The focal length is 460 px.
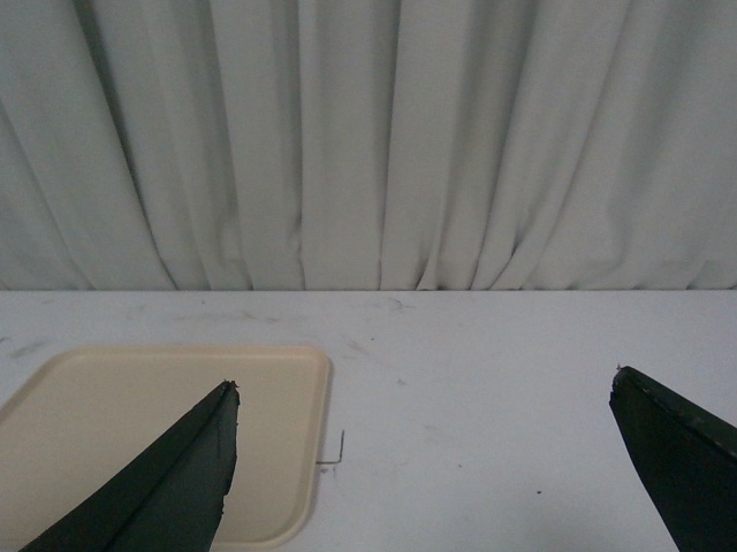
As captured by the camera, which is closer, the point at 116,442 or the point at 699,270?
the point at 116,442

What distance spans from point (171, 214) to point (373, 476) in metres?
0.39

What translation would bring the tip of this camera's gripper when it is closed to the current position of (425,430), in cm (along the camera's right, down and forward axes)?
(4.5, 11.8, 32.9)

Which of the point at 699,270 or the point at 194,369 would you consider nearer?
the point at 194,369

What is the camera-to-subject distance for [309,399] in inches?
18.10

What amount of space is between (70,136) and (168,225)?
138mm

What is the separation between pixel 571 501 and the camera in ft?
1.20

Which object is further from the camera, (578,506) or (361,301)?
(361,301)

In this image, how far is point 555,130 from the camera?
1.607 feet

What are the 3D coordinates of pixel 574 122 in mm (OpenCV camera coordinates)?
(217, -169, 483)

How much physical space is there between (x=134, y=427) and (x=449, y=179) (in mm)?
418

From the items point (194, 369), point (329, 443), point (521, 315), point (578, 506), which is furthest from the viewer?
point (521, 315)

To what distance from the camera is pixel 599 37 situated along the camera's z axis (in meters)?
0.43

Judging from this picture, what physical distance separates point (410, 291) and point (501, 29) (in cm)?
33.3

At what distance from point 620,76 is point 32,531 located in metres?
0.66

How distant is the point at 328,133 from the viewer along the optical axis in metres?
0.49

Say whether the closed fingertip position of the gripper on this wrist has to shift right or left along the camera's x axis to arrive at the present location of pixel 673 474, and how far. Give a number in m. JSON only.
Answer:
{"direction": "right", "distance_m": 0.045}

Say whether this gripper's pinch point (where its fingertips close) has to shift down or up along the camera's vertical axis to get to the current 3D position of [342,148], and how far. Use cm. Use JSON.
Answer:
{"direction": "up", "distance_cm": 16.8}

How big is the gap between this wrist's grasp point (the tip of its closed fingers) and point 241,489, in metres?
0.33

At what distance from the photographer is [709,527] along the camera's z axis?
0.07 m

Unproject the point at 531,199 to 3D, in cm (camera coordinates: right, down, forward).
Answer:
(19.3, -9.8, 54.5)

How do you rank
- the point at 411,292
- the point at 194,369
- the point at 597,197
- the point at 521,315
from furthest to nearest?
the point at 411,292 → the point at 521,315 → the point at 597,197 → the point at 194,369

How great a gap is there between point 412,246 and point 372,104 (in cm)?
18.5

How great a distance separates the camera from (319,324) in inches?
22.57

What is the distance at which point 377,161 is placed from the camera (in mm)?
516

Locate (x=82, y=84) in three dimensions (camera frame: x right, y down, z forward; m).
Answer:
(-0.292, -0.201, 0.463)

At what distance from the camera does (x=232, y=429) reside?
0.10 m
